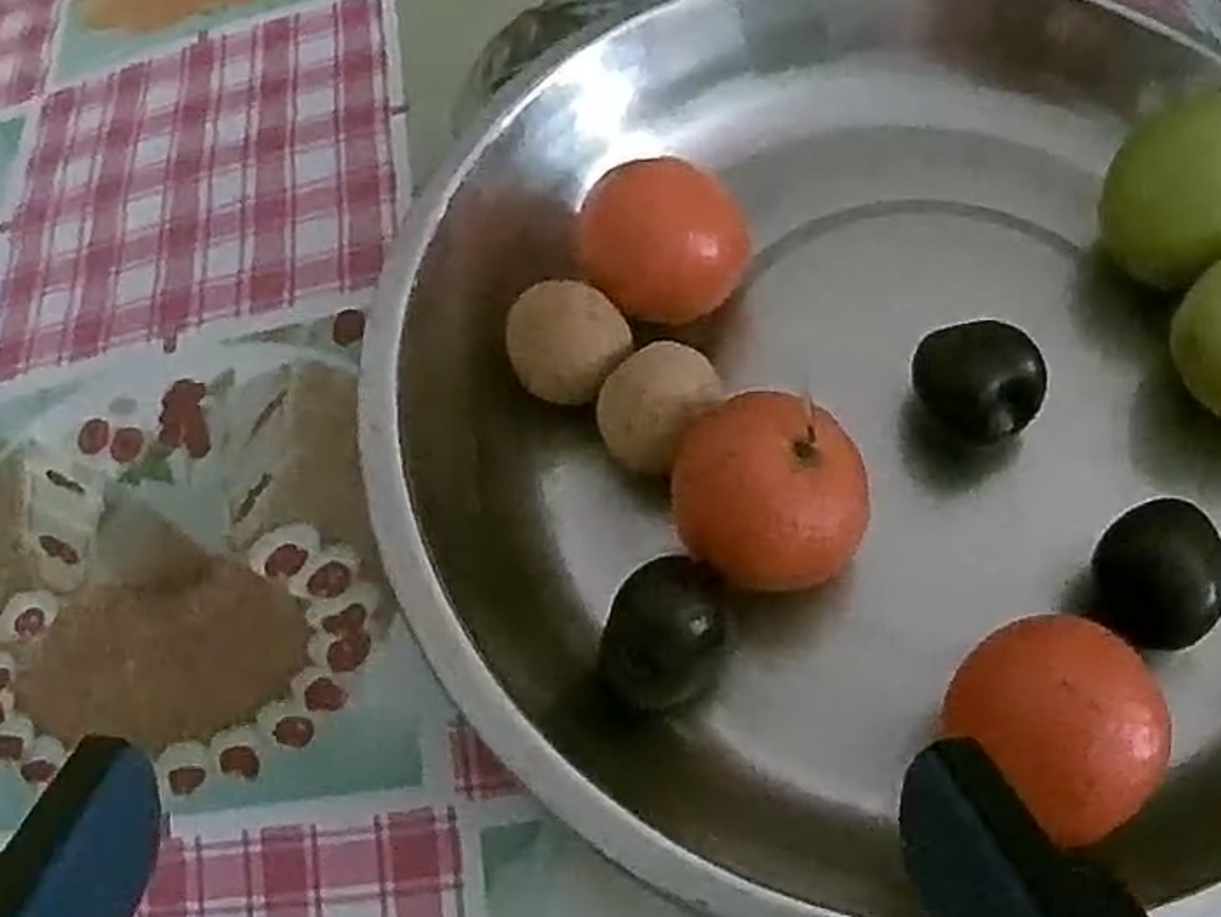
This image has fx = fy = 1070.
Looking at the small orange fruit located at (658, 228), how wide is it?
around 36 millimeters

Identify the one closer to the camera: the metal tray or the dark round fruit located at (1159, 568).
the dark round fruit

